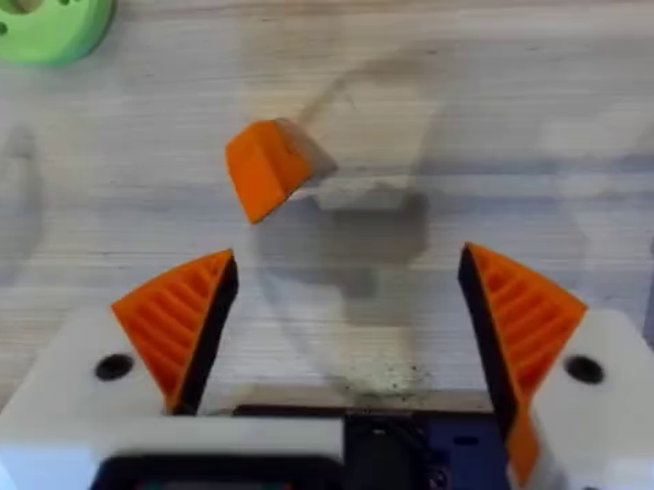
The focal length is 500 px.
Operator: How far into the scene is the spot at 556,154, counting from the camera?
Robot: 28.1 cm
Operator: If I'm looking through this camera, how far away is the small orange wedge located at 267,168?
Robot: 21.6 cm
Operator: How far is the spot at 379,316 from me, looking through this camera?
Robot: 31.7 cm
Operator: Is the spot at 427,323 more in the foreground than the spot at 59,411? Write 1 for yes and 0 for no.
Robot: 0
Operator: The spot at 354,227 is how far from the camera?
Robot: 30.3 cm
